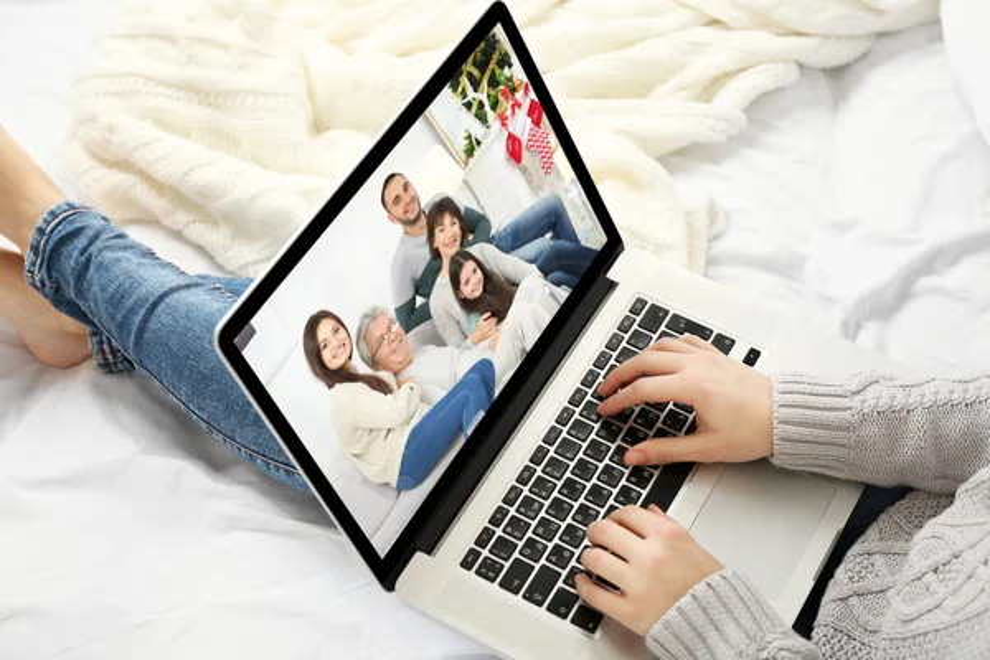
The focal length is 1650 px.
gripper aperture needed for the touchpad at pixel column 763, row 522? In m, please. A rough figure will do.
0.1 metres

Let me know the length of the laptop screen at pixel column 428, row 289. In m, please. A rough figure will do.
0.4 metres

